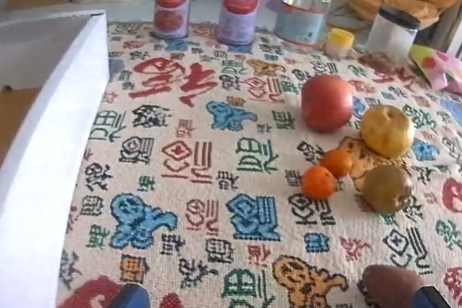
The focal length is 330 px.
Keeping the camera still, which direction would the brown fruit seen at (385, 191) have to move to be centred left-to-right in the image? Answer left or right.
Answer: Left.
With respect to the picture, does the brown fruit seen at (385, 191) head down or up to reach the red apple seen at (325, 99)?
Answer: Up.
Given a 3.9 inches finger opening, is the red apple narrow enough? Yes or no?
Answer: Yes.
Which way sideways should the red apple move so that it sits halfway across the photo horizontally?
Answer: Left.
